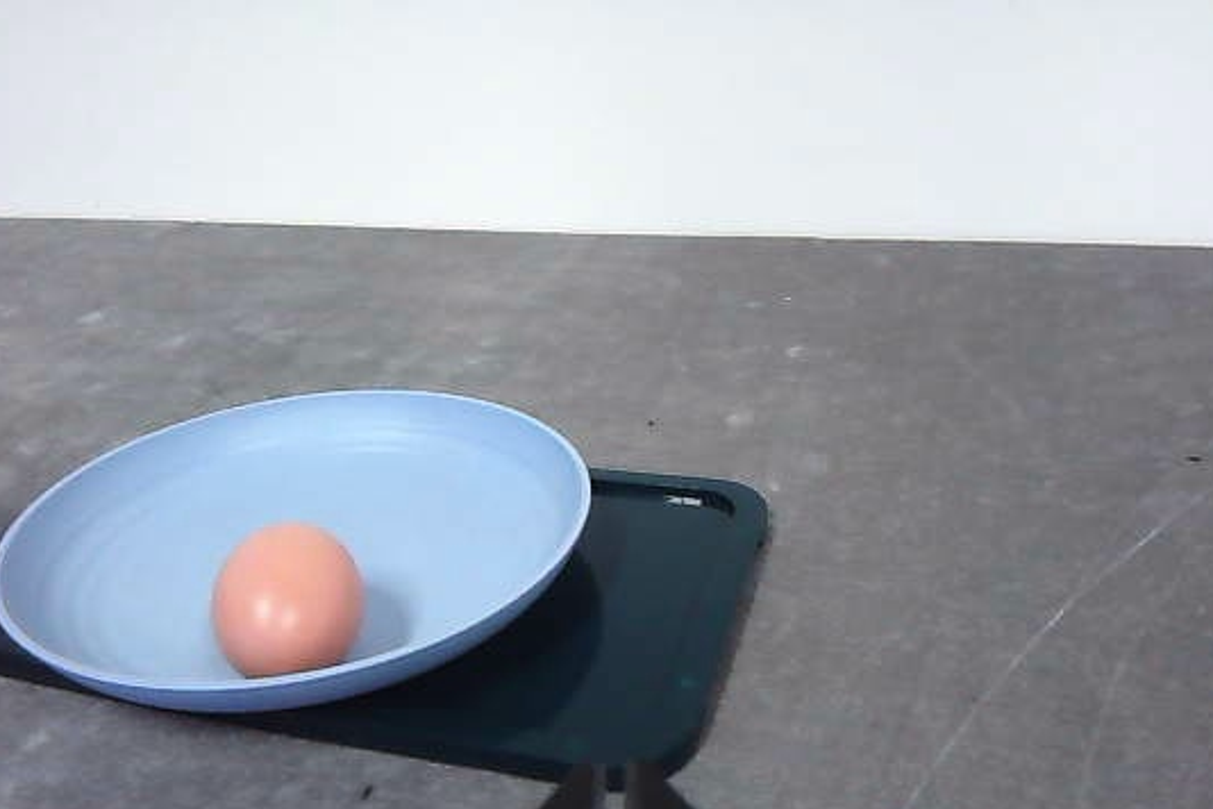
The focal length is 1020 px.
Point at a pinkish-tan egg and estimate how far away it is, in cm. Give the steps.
Location: (289, 585)
Endpoints: (214, 607), (362, 587)
Apparent size = √((362 − 214)² + (607 − 587)²) = 149 px
Actual size ≈ 4.2 cm
Distance = focal length × actual size / apparent size = 1020 × 4.2 / 149 = 28.8 cm
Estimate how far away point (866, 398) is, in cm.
48.8
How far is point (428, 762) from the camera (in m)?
0.298
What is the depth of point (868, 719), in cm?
30.4
